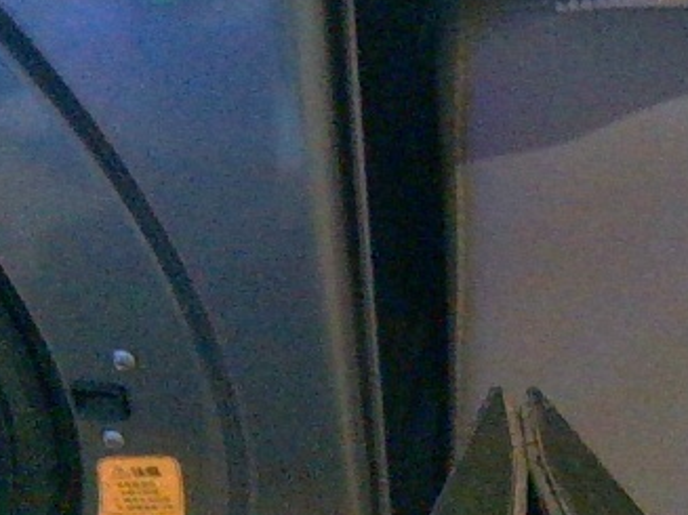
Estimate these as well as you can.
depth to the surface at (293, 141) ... 22 cm
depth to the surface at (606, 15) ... 21 cm
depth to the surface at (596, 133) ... 23 cm
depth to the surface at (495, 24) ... 22 cm
